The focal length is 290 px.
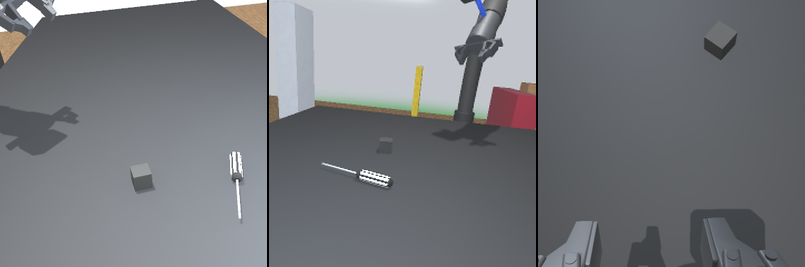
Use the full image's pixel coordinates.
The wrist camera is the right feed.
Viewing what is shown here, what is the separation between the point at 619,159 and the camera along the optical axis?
37.9 cm

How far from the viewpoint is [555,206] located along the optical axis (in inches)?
14.65

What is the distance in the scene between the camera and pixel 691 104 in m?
0.39

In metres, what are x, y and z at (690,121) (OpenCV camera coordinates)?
(0.024, -0.016, 0.382)

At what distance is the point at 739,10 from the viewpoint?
16.32 inches

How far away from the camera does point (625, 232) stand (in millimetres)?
355

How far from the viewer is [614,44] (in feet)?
1.39

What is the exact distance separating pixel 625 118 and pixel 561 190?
0.13 meters

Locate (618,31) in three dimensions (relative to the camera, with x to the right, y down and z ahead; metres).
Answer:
(-0.079, -0.151, 0.428)

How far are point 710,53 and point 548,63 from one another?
0.792ft

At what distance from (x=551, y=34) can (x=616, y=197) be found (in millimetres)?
275

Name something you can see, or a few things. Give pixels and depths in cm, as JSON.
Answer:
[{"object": "cube", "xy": [720, 40], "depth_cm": 37.4}]

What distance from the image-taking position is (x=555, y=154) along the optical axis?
15.38 inches

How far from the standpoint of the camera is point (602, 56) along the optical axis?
421mm
